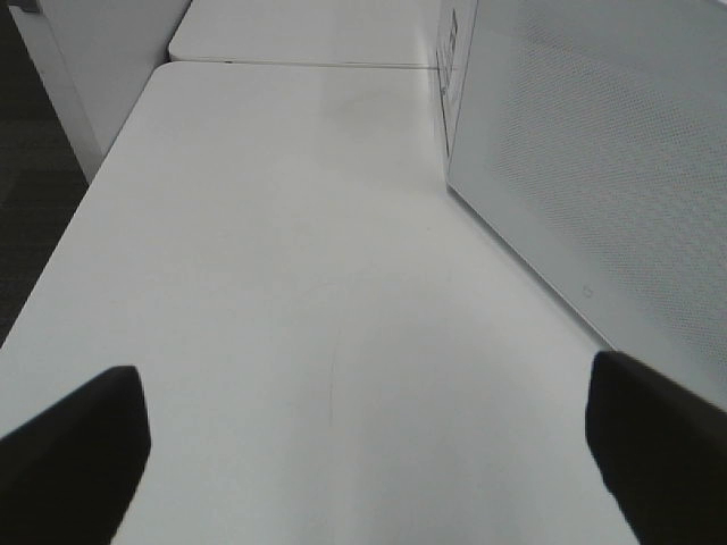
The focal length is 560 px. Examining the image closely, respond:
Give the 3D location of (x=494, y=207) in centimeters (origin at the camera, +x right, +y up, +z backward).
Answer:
(11.4, 3.5, -48.1)

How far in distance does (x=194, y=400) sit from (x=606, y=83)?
0.34 meters

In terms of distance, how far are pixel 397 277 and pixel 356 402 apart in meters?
0.12

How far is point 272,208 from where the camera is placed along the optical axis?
52.6 cm

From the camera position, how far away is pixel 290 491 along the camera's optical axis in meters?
0.35

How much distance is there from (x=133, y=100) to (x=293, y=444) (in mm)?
448

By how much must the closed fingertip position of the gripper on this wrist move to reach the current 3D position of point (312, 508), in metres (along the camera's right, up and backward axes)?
(-0.030, -0.128, -0.225)

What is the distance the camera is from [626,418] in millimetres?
105

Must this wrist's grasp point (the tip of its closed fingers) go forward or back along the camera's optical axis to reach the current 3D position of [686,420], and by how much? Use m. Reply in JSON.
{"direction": "back", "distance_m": 0.032}

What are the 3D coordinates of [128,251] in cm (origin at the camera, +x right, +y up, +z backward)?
(-20.1, -0.3, -48.9)

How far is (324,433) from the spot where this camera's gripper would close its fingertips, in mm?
275

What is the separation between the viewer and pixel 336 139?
60.0 cm

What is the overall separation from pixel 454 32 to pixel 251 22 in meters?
0.35

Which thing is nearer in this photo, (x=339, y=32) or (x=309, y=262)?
(x=309, y=262)

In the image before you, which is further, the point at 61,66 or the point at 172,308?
the point at 61,66

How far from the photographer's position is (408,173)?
562 mm

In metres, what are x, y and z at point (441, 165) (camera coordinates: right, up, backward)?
(0.082, 0.084, -0.572)

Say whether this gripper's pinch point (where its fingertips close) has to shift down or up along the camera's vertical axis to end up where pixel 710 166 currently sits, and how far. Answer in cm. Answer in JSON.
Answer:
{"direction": "up", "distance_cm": 7.3}

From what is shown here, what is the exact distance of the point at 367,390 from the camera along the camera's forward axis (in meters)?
0.40

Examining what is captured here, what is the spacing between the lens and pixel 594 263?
395 mm

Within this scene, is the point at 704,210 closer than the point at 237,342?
Yes

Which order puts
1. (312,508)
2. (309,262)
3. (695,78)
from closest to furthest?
(695,78), (312,508), (309,262)

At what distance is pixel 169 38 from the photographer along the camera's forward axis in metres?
0.73

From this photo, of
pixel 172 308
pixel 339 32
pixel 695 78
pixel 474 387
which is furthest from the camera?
pixel 339 32

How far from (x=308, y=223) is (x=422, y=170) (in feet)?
0.44

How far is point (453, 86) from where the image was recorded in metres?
0.53

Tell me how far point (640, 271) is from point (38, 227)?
5.207ft
